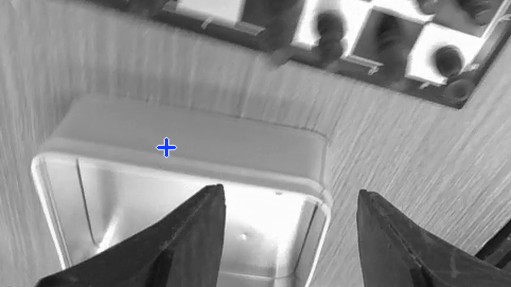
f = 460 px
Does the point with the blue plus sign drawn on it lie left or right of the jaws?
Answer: It's left for the point with the blue plus sign drawn on it.
